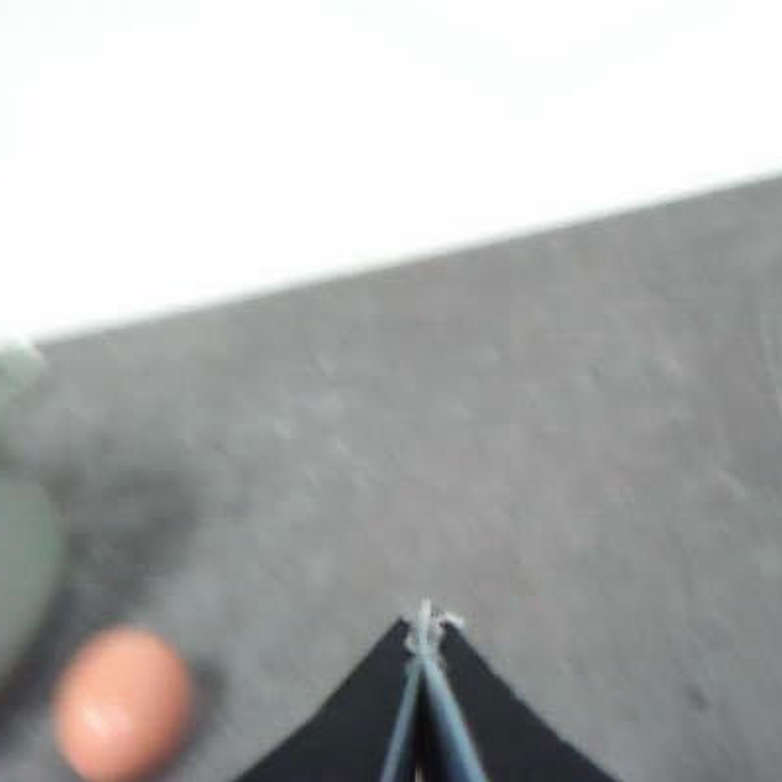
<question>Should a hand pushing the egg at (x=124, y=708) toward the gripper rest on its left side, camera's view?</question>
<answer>yes</answer>
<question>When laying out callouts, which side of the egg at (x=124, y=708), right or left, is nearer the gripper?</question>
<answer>right</answer>
